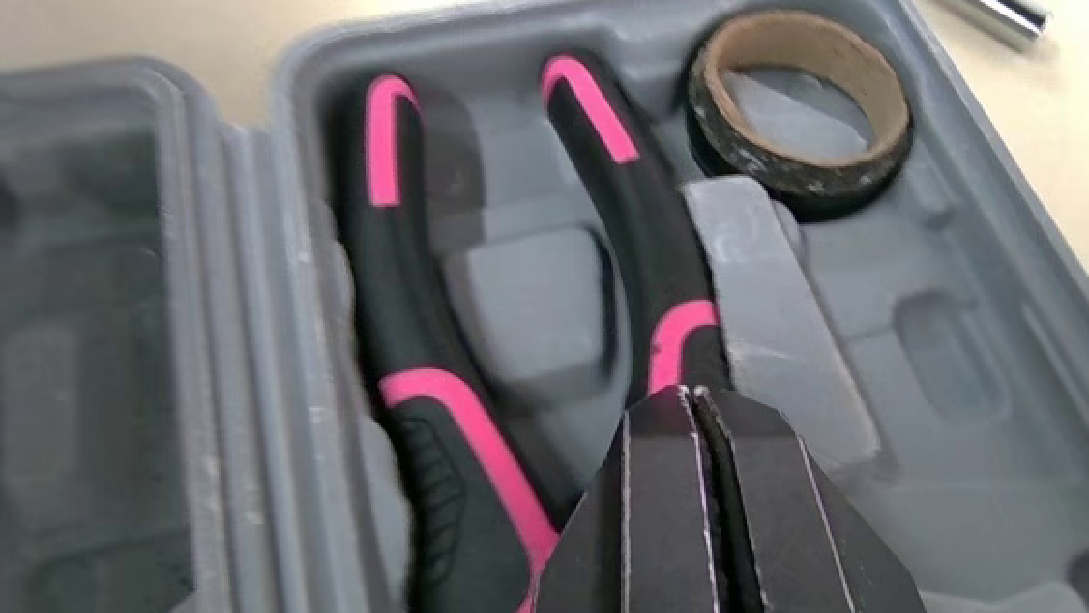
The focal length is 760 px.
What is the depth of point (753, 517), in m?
0.067
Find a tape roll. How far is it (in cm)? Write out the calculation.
Pixel: (805, 41)
Edges: (696, 56), (900, 164)
Size in pixels = √((900 - 696)² + (164 - 56)²) = 231 px
Physical size ≈ 4.1 cm
Distance from the camera = focal length · physical size / size in pixels = 760 · 4.1 / 231 = 13.5 cm
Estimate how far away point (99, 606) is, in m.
0.100
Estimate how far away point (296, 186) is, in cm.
11.2
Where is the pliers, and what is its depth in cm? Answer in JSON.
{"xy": [488, 532], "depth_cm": 9.6}
